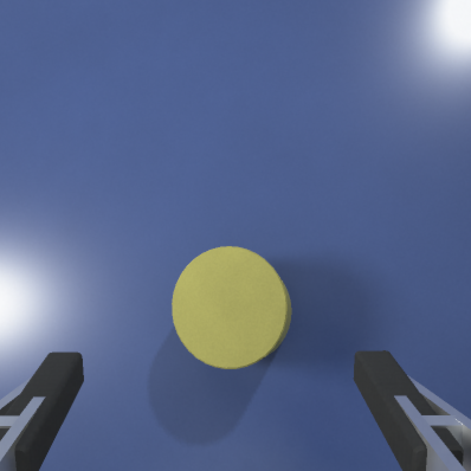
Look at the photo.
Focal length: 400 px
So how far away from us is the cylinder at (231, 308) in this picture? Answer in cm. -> 14.5 cm
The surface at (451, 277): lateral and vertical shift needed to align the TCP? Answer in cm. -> right by 9.4 cm, then up by 0.0 cm
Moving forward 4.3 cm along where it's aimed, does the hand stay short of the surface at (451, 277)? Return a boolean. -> true
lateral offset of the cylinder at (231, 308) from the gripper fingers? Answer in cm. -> right by 0.5 cm
